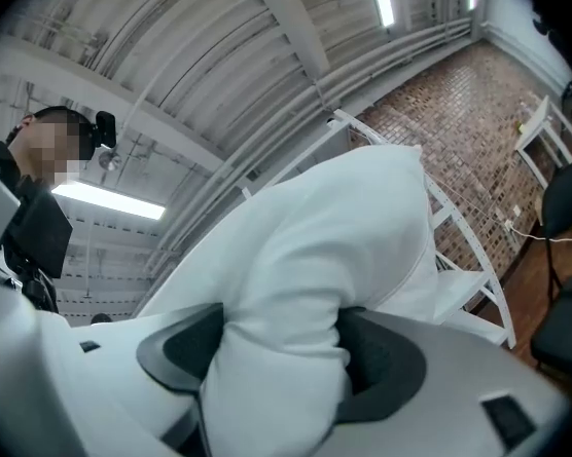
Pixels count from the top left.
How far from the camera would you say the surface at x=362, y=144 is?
152.0 centimeters
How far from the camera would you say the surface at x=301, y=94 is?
132.0 centimeters
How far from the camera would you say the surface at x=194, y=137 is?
131.4 centimeters
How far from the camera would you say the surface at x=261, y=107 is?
159.5 centimeters
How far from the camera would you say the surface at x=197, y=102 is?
118.0 centimeters
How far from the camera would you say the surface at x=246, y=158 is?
169.8 centimeters
